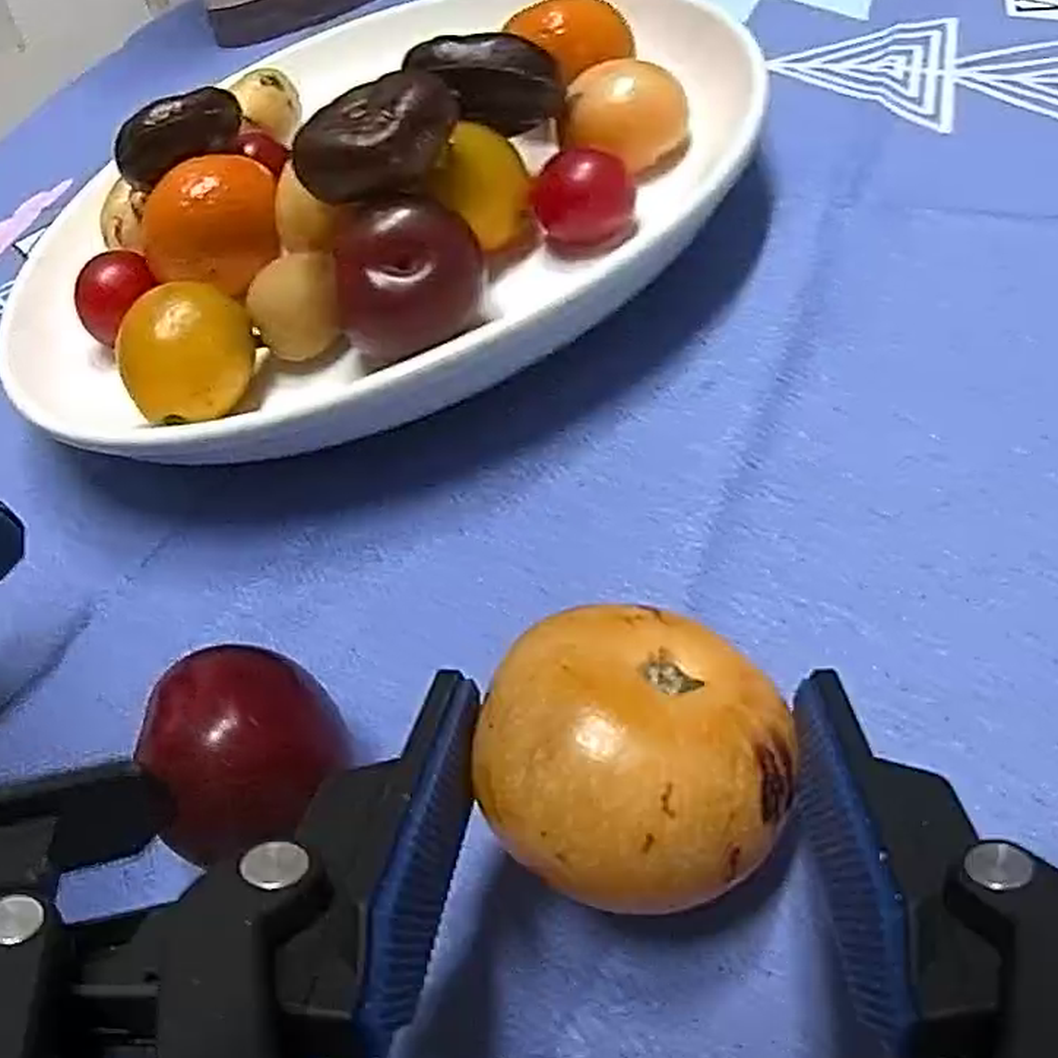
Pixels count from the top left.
<question>For the round orange fruit at pixel (630, 756) to end up at the dark red plum, does it shift right or left?</question>
<answer>left</answer>
<question>Does the width of the round orange fruit at pixel (630, 756) exceed 0.08 m? Answer yes or no.</question>
<answer>no</answer>
